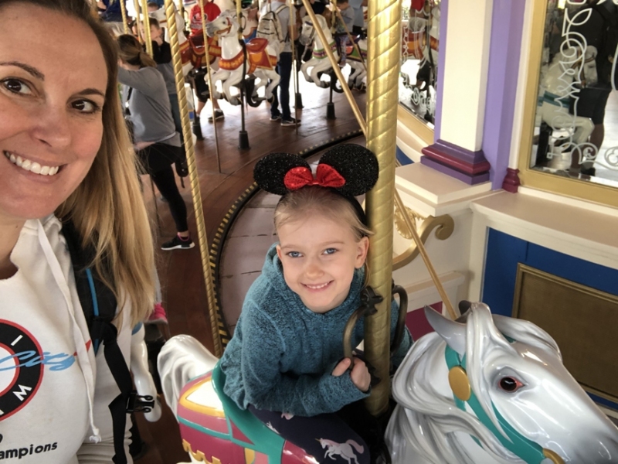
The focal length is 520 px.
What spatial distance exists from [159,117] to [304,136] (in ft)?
9.44

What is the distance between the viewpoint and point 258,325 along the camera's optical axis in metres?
0.99

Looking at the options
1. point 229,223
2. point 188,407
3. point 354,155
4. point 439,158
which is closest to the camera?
point 354,155

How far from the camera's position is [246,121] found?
685 cm

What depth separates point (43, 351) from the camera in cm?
97

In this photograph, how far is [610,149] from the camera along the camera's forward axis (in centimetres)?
192

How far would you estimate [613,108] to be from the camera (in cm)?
188

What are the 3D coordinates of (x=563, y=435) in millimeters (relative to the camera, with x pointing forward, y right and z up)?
(721, 350, -279)

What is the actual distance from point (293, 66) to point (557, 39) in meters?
4.90

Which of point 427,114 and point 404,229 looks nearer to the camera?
point 404,229

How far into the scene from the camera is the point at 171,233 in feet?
13.2

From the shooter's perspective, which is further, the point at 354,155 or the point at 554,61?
the point at 554,61

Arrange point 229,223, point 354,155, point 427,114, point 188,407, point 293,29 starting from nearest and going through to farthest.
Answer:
point 354,155
point 188,407
point 427,114
point 229,223
point 293,29

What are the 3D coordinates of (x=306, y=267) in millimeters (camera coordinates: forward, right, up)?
(893, -5, -60)

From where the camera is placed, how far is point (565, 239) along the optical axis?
1.86 metres

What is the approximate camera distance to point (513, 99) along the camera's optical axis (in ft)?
6.86

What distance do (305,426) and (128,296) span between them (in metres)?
0.47

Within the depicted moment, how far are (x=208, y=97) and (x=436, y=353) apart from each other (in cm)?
620

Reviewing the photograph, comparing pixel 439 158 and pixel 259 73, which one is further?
pixel 259 73

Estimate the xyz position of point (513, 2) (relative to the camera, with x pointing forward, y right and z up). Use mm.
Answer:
(1932, 752, 843)

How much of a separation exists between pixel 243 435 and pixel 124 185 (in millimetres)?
609

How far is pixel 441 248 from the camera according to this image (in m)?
2.19

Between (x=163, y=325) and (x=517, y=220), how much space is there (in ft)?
4.93
